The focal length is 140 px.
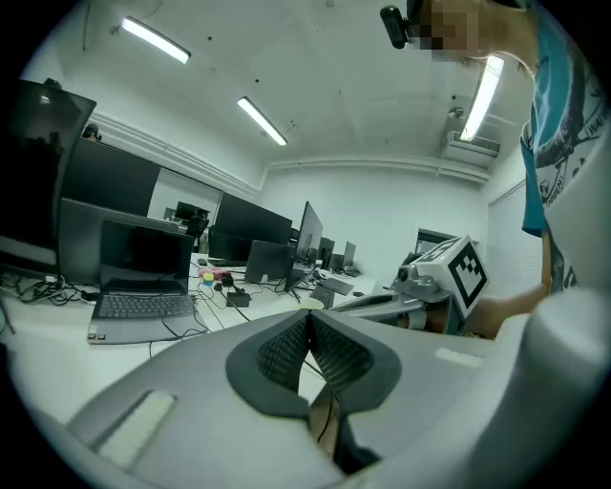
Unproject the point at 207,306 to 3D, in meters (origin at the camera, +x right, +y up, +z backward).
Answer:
(-0.344, -0.229, -0.414)

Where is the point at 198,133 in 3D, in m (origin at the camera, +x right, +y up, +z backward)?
(-2.095, 2.052, -1.977)

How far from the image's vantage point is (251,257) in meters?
0.72

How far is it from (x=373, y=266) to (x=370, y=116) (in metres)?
2.60

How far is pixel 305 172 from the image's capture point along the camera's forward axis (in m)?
3.24

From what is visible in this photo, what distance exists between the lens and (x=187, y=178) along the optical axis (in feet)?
7.81

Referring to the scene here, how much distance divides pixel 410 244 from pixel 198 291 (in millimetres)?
2724

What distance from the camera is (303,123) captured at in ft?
7.89

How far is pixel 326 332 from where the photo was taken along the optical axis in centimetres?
8.2

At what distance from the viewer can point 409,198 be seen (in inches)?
87.00

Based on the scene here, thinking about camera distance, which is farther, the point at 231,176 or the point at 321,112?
the point at 231,176

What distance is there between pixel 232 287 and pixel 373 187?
278.9cm

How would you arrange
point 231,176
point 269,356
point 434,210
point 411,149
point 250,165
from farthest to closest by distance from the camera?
point 250,165 → point 231,176 → point 411,149 → point 434,210 → point 269,356

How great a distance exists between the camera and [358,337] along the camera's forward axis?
62mm

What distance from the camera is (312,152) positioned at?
3.22 meters

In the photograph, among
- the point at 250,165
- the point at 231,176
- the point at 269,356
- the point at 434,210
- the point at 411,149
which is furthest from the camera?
the point at 250,165

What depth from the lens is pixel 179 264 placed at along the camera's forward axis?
39.7 centimetres

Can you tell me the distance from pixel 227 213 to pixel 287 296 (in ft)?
1.83

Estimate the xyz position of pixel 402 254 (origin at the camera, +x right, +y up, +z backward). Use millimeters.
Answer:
(1601, -246, -2165)

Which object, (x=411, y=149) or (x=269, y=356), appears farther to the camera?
(x=411, y=149)

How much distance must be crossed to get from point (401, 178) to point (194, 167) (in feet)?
13.29

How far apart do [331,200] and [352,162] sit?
84.6 centimetres
